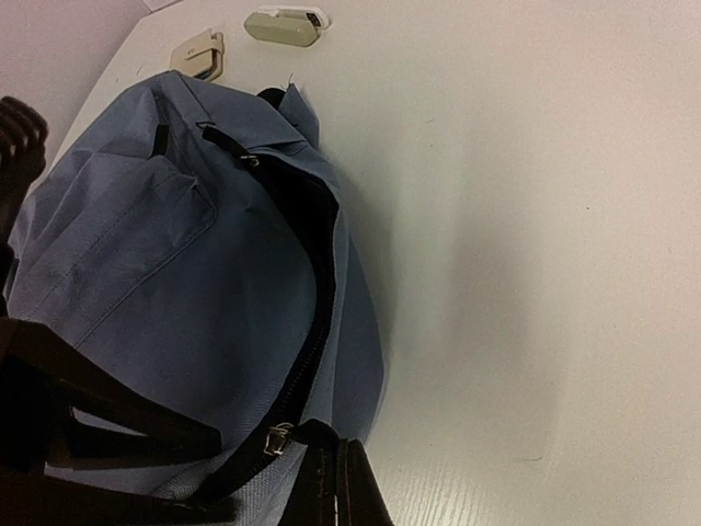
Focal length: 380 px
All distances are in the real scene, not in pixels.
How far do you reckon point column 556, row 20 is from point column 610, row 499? 0.396 m
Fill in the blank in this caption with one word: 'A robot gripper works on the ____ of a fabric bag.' zipper
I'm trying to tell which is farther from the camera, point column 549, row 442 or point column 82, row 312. Point column 82, row 312
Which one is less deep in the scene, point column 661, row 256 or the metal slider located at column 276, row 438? The metal slider located at column 276, row 438
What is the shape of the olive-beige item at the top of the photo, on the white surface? A rounded oblong
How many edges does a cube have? 12 edges
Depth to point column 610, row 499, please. 0.157 m
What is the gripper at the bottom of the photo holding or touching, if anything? It is gripping a black tab by a zipper on the blue-grey fabric bag.
